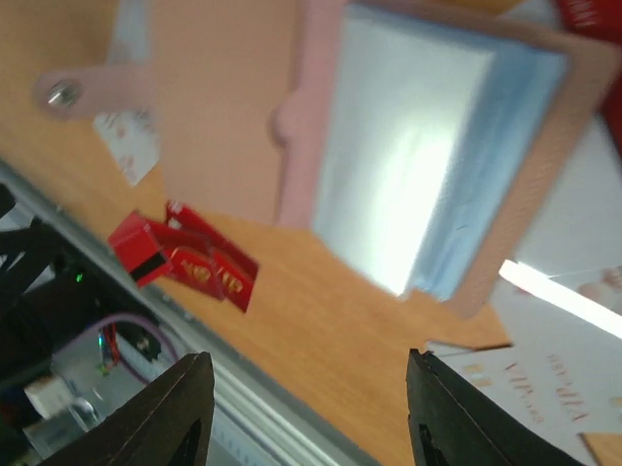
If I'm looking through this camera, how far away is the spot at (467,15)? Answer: 12.1 centimetres
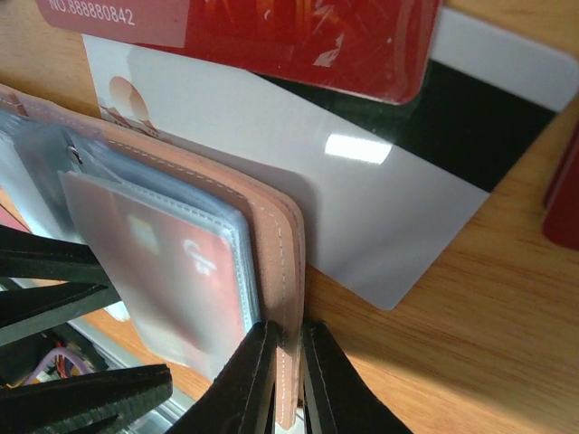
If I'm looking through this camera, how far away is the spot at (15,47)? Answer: 9.8 centimetres
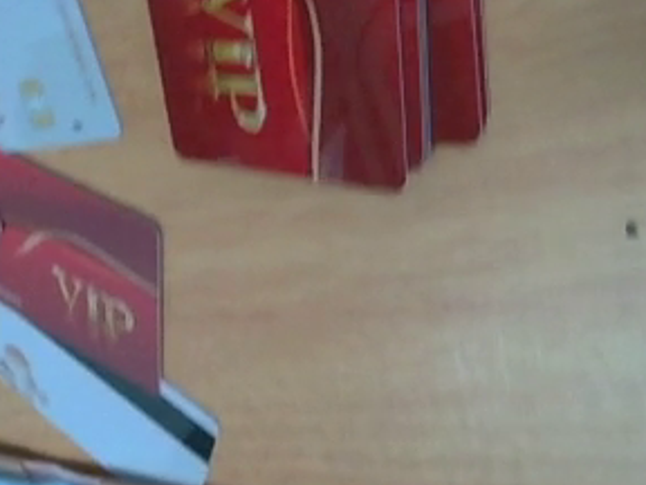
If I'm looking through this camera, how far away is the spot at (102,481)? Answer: 26.3 centimetres
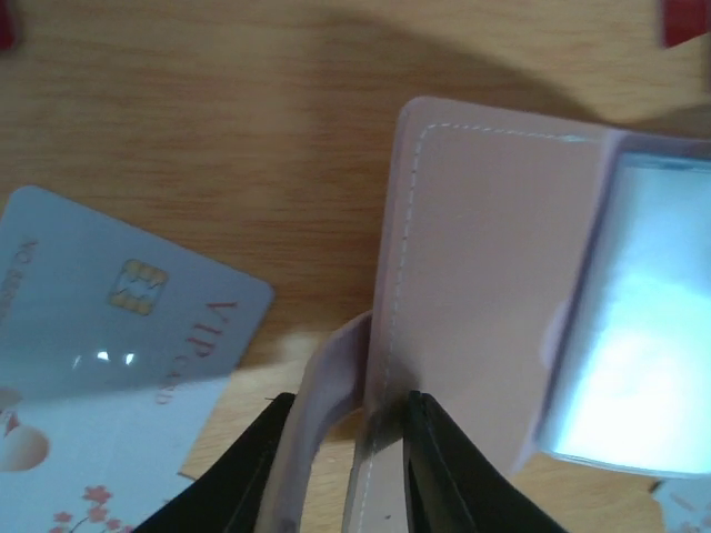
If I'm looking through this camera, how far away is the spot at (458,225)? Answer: 10.2 centimetres
